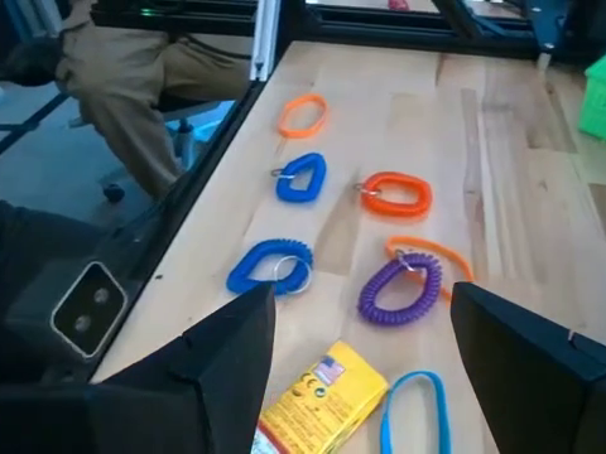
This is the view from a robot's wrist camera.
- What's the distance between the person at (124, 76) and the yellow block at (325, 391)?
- 960 mm
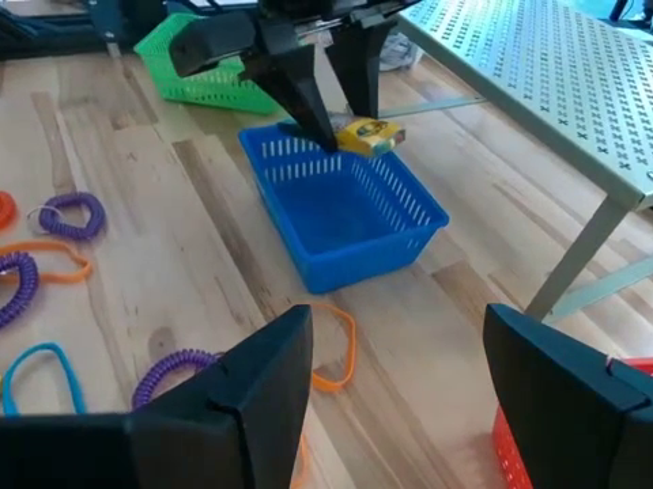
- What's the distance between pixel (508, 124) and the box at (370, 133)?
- 314 mm
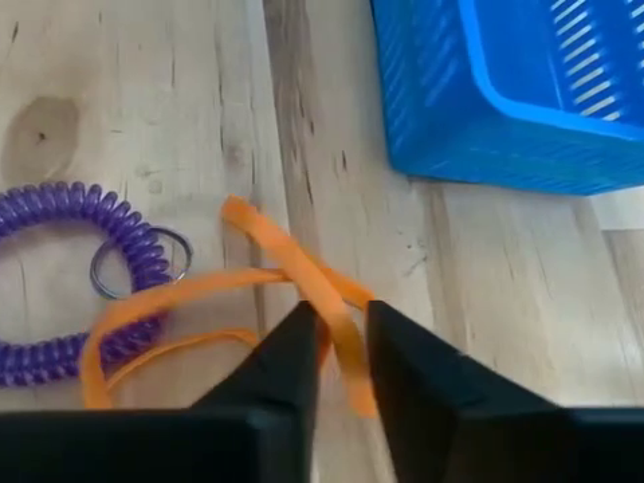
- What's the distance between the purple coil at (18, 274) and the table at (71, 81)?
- 56 mm
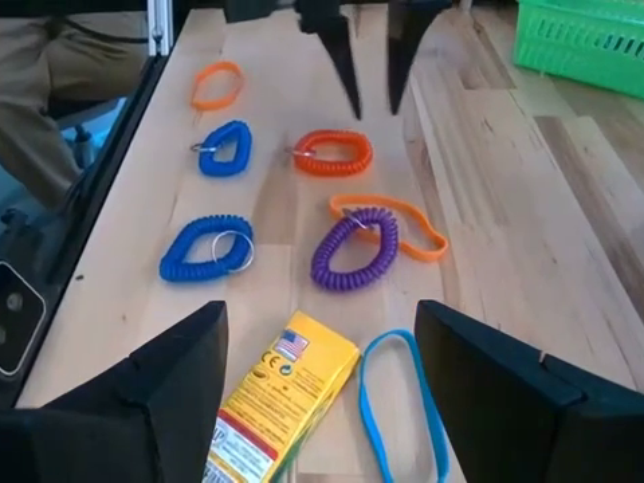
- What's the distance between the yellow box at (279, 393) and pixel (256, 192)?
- 147 mm
